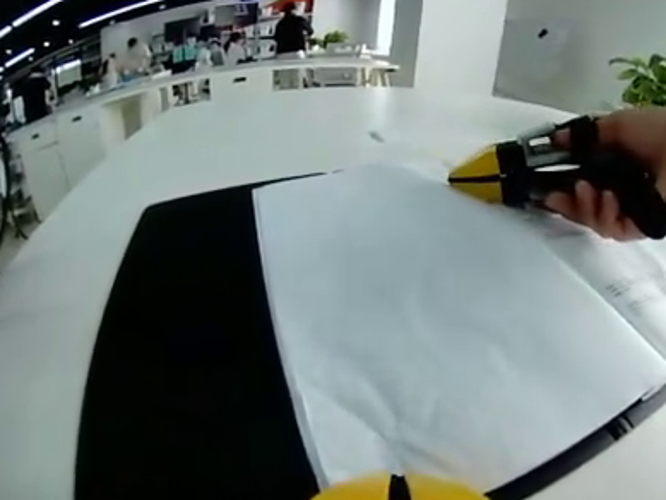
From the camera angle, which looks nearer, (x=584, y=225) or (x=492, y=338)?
(x=492, y=338)

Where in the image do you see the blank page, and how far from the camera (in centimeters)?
(425, 312), 18.0 centimeters

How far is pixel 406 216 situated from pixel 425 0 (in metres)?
2.769

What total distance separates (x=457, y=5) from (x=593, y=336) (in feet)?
9.853

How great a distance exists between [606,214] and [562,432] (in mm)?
167

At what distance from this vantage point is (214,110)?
0.751m

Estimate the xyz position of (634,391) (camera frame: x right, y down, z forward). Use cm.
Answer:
(14.6, 6.4, 12.0)

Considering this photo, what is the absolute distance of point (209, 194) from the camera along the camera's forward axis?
0.333m

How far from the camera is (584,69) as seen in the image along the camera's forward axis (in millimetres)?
2147

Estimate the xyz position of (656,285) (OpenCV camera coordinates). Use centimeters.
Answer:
(23.5, 1.5, 18.5)

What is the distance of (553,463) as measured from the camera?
104 mm

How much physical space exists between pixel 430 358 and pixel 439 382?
0.047ft

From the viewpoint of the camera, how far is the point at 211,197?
1.067ft

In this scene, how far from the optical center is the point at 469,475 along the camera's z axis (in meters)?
0.106

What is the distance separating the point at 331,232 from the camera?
0.836ft

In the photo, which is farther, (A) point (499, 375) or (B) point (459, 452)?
(A) point (499, 375)

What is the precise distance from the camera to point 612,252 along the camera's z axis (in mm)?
220

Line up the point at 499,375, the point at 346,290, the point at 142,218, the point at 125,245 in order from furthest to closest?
the point at 142,218, the point at 125,245, the point at 346,290, the point at 499,375
